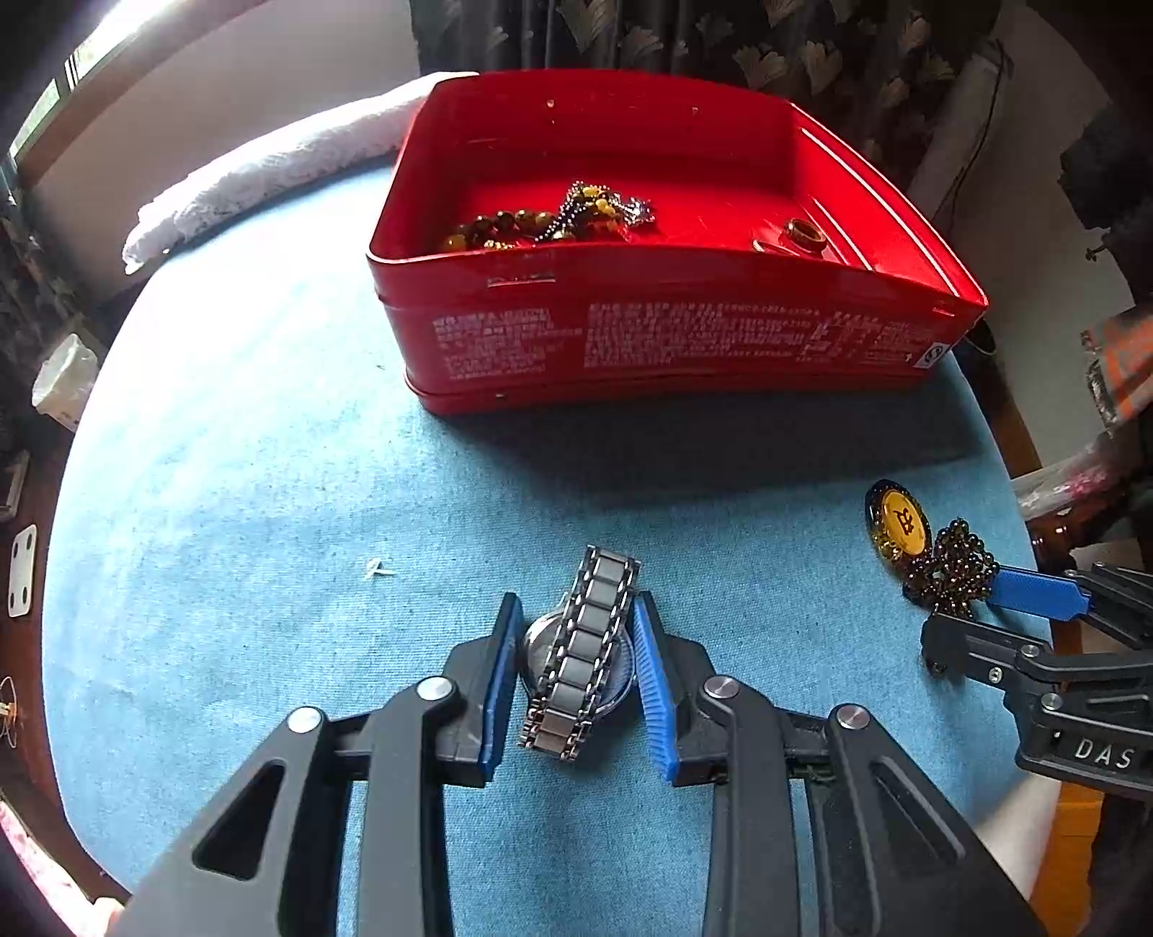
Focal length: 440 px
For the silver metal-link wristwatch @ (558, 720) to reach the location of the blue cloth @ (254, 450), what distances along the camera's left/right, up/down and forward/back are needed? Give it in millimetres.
left 125, up 74 and forward 41
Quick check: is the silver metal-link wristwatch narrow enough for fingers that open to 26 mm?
yes
